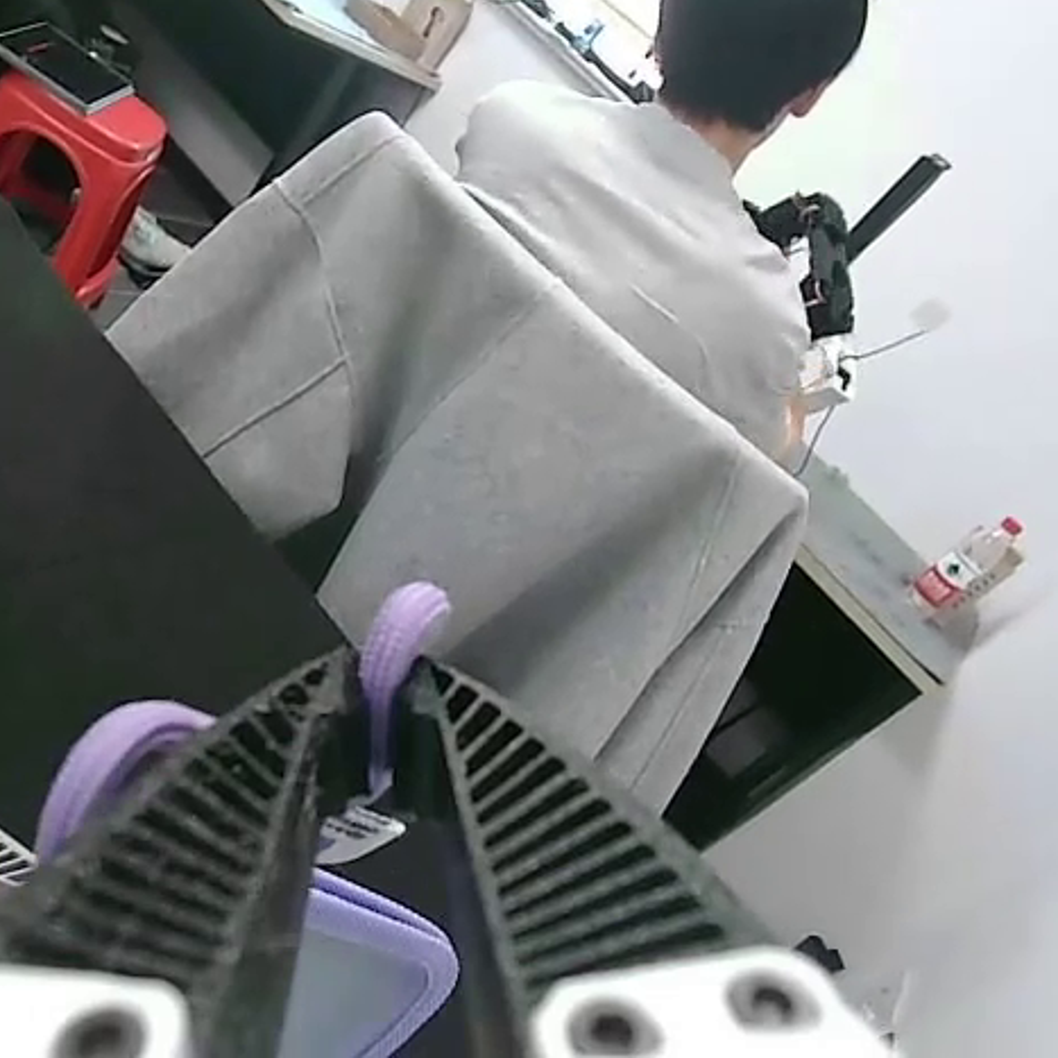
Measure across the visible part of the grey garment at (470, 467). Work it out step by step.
Actual size ~ 55.8 cm
Endpoints: (209, 236), (726, 695)
Size in pixels = sqrt((726 - 209)**2 + (695 - 236)**2) = 691 px
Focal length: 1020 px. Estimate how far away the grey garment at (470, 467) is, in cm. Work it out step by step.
Distance = focal length * actual size / size in pixels = 1020 * 55.8 / 691 = 82.4 cm
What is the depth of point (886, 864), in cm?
184.0
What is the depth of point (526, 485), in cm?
78.2
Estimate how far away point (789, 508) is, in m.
0.778
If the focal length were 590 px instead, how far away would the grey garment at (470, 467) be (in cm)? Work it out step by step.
Distance = focal length * actual size / size in pixels = 590 * 55.8 / 691 = 47.6 cm
